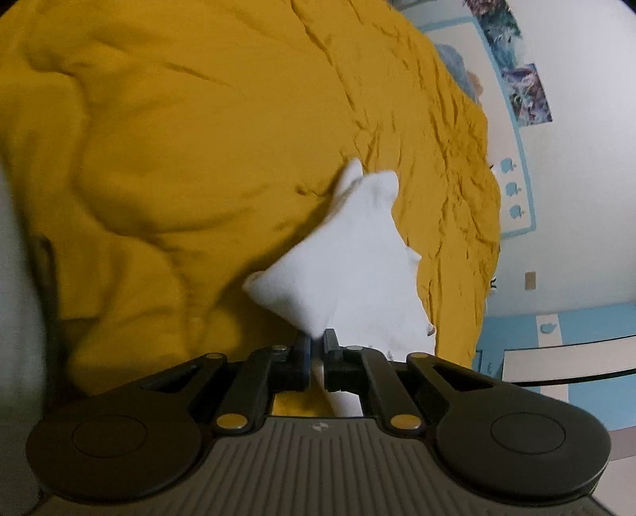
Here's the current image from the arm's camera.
How far back from the lens is the point at 357,76? Use mm. A rough figure will do. Leave out the unit.
380

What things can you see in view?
I can see a yellow bedspread, a white cloth, pictures on a white wall, some blue and white surfaces, and my black gripper.

Guess how far the point at 361,91 is from the lens. Use mm. A rough figure will do. Leave out the unit.
382

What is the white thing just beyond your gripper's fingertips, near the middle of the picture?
A crumpled white cloth

Where along the depth axis is the yellow bedspread located at 179,158, counting from the camera? Use mm. A rough figure will do. Leave out the unit.
136

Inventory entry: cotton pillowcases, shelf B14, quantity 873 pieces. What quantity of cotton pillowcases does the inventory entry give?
The entry gives a quantity of 873 pieces.

Which one is less deep in the scene, the point at 433,244 or the point at 333,149?
point at 333,149

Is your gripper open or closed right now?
My gripper looks closed, or very nearly so, with its fingers close together.

